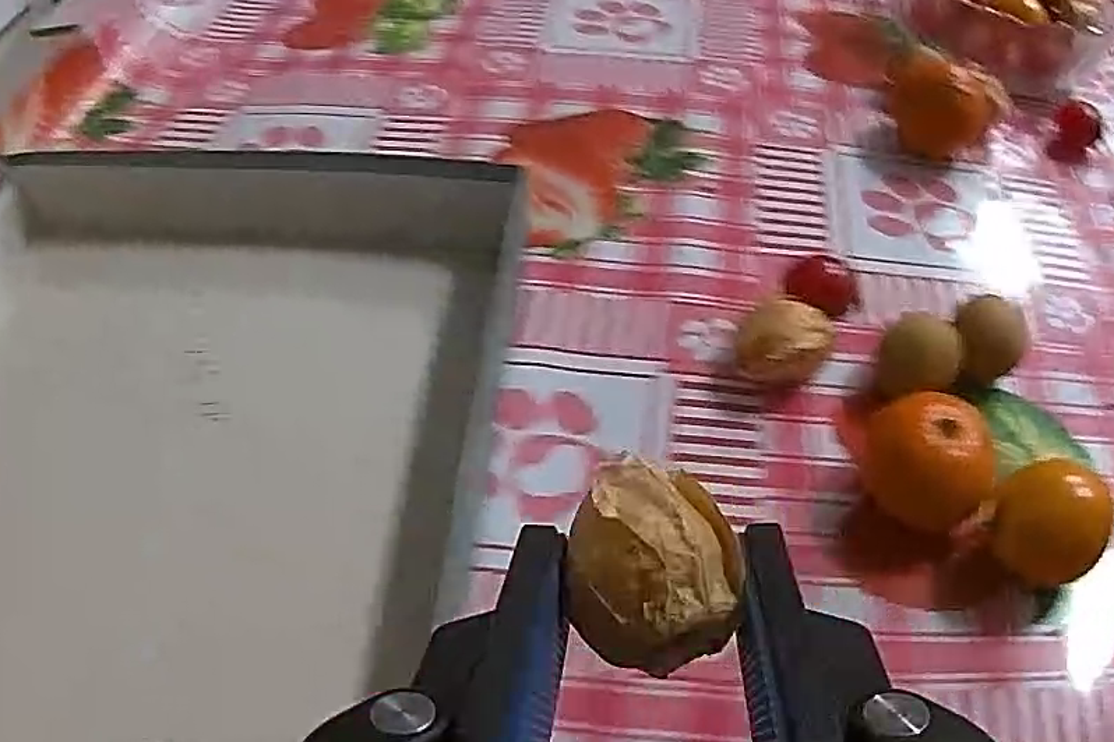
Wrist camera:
<question>Suppose the picture is rotated 270 degrees clockwise. Is the small red tomato at pixel (818, 278) then in the bottom or top half?</question>
<answer>Top</answer>
<question>If the two objects were actually the same size, which would look smaller in the image, the papery tan husked fruit at pixel (655, 561) or the small red tomato at pixel (818, 278)?</question>
<answer>The small red tomato</answer>
<question>If this picture were projected onto a screen, which side would the small red tomato at pixel (818, 278) be on for the audience in front: left or right?</question>
<answer>Right</answer>
<question>Rebuilding this photo as paper cutout layers, should the papery tan husked fruit at pixel (655, 561) be placed behind the small red tomato at pixel (818, 278)?</question>
<answer>No</answer>
